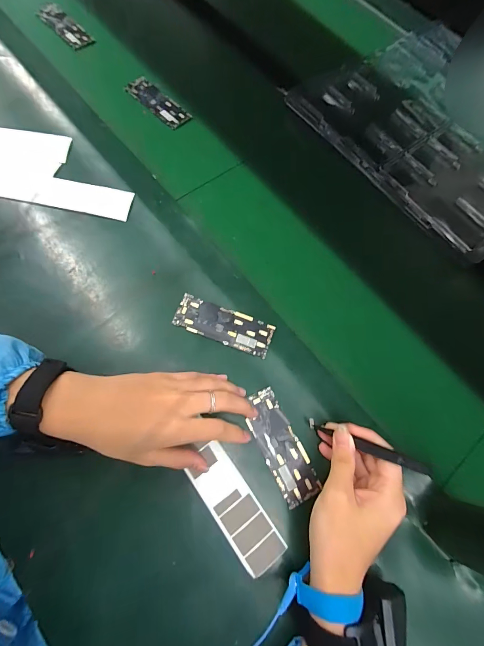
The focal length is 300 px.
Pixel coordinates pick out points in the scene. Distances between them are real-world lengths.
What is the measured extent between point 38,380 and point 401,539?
40.2 centimetres

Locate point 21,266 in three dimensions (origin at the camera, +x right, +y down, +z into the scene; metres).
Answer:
(-0.298, -0.076, 0.395)

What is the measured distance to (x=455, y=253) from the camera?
1.557ft

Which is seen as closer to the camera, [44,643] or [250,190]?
[44,643]

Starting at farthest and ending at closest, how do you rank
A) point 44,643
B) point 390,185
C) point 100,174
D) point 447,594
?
1. point 390,185
2. point 100,174
3. point 447,594
4. point 44,643

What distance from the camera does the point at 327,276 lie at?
0.451 metres

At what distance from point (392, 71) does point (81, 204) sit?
58.8 centimetres

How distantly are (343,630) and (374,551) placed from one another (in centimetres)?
6.5

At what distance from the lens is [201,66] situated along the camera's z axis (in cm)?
64.8

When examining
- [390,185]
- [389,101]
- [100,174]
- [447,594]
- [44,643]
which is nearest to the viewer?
[44,643]

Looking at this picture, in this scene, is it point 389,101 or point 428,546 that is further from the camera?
point 389,101

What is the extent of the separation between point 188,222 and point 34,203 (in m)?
0.221

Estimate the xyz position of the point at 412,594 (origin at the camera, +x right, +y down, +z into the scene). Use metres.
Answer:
(0.171, 0.274, 0.317)

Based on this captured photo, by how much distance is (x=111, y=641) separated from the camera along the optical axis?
28.2 centimetres

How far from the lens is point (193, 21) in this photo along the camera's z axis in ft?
2.129

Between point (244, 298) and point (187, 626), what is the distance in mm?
348

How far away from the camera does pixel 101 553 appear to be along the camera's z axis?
31.2cm

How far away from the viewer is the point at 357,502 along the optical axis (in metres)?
0.282

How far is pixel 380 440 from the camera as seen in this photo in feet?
1.000

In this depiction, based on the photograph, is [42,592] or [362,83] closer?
[42,592]

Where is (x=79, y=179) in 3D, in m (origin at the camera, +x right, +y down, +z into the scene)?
(-0.238, -0.208, 0.430)

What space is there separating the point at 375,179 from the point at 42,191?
49.9cm

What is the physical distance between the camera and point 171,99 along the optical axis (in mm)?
509
